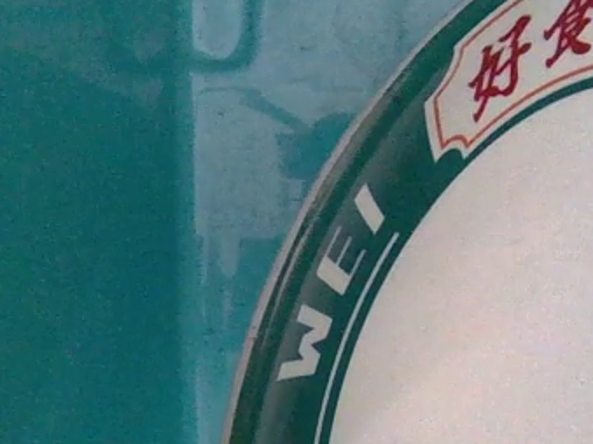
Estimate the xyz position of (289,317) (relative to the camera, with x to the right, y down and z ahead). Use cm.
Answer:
(-0.1, 1.3, 9.1)

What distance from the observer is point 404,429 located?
0.112 m

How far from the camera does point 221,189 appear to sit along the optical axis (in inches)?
7.07

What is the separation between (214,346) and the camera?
7.23 inches

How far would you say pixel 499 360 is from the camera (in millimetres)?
117

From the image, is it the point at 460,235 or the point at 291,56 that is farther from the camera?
the point at 291,56

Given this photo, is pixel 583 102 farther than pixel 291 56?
No

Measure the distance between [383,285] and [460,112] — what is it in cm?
2.8

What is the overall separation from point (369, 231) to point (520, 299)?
3.4 centimetres

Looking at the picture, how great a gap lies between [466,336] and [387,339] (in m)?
0.014

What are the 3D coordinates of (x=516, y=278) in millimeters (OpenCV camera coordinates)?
(36, 10, 116)

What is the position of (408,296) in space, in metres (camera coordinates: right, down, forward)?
(0.017, 0.012, 0.109)

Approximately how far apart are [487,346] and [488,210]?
2.3cm

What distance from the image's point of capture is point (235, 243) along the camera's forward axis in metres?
0.180

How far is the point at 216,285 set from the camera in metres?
0.182

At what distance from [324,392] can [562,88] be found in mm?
60

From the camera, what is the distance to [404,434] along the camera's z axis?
0.112m

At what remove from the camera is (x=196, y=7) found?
0.176m

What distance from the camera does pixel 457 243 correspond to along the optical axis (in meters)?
0.112

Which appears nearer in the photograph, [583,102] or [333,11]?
[583,102]
